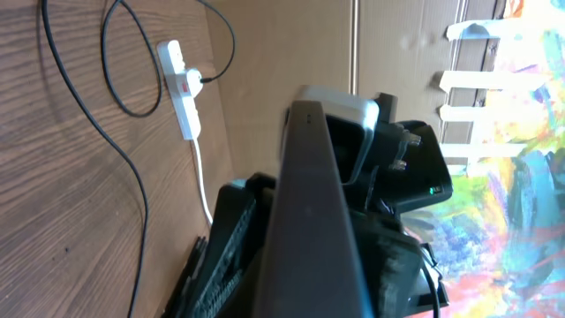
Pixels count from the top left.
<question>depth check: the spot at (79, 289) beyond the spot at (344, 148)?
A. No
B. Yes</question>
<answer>B.</answer>
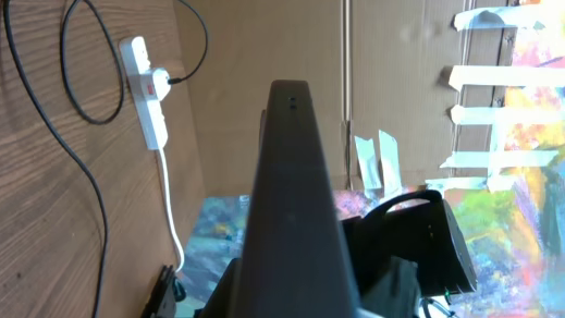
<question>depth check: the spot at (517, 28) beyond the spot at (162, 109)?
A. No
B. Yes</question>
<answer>B.</answer>
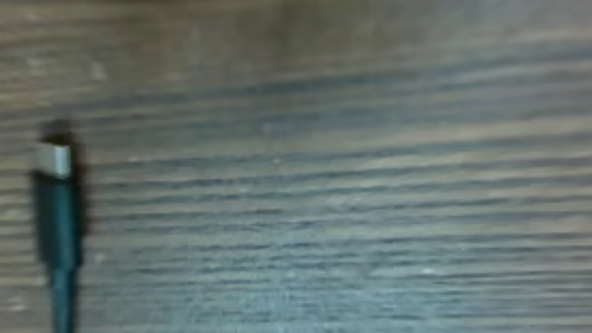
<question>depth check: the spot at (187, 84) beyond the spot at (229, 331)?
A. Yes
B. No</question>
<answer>B.</answer>
